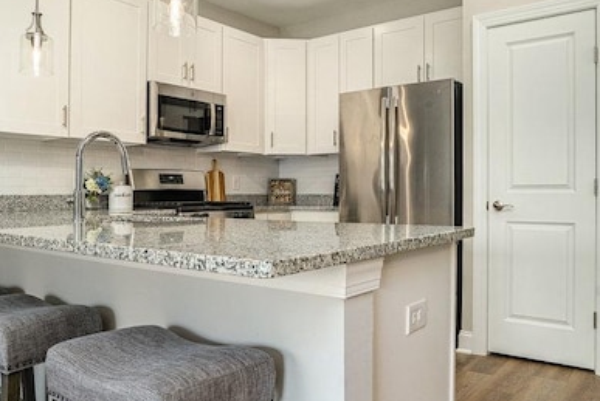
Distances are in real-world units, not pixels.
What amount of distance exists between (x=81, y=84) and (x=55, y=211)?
80 centimetres

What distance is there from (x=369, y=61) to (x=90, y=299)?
10.0 ft

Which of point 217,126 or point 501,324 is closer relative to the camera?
point 501,324

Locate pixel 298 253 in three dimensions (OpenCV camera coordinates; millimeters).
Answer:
(-4, 103, 1033)

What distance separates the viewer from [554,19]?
3.01m

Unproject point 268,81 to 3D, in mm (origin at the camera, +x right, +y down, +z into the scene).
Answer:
(-275, -1050, 4555)

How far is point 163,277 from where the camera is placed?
5.11ft

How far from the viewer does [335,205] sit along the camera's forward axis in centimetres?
470

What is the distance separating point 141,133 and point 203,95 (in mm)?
609

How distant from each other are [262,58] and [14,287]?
301 cm

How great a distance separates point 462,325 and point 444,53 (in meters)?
1.89

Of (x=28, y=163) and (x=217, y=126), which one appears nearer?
(x=28, y=163)

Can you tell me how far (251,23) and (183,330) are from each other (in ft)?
13.1

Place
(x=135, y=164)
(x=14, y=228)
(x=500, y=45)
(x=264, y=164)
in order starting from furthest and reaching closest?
(x=264, y=164)
(x=135, y=164)
(x=500, y=45)
(x=14, y=228)

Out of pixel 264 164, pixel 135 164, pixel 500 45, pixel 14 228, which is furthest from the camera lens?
pixel 264 164

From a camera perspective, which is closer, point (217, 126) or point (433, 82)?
point (433, 82)

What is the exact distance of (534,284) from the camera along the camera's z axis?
10.3 feet

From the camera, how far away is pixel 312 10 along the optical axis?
4747 millimetres

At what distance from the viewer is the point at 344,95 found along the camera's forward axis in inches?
148

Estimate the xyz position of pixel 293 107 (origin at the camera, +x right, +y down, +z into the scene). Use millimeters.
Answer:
(-58, -817, 4557)

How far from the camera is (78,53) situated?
3.16 metres

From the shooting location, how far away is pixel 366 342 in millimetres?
1249

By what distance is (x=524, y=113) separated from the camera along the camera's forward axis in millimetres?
3118
